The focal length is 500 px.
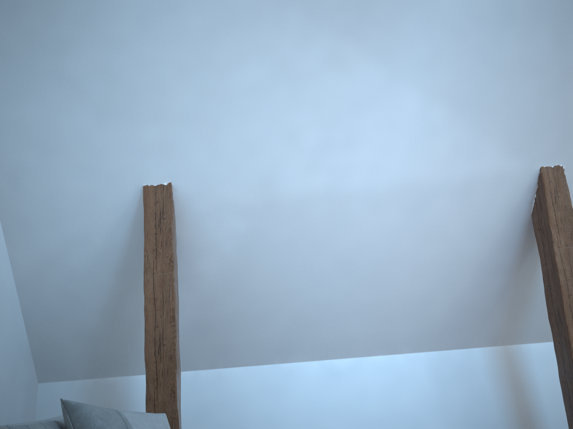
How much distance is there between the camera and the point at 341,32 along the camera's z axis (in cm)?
247

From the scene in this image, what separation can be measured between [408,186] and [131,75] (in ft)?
5.18

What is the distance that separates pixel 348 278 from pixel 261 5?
5.18 ft

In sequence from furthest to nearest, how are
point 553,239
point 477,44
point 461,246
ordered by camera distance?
1. point 461,246
2. point 553,239
3. point 477,44

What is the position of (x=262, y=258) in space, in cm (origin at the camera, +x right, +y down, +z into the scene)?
(-14, 26, 285)

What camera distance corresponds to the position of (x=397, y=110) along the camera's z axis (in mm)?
2632

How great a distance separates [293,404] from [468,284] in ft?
4.27

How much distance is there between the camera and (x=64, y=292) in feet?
9.15

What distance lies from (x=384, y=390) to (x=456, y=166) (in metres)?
1.45

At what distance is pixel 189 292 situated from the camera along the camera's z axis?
288 cm

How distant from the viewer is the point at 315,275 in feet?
9.59

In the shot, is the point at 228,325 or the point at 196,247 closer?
the point at 196,247

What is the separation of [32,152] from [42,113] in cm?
21

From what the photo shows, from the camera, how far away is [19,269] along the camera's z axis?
2715 mm

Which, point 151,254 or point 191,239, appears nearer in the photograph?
point 151,254

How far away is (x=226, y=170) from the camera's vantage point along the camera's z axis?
8.68ft

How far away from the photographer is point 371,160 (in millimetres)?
2715

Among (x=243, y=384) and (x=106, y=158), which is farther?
(x=243, y=384)

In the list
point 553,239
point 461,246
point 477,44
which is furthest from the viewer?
point 461,246

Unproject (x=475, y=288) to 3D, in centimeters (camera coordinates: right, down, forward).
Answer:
(117, 46, 308)

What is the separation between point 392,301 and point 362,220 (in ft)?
1.92

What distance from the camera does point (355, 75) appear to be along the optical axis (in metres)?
2.54

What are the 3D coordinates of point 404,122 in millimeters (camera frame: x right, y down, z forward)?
(631, -493, 2659)
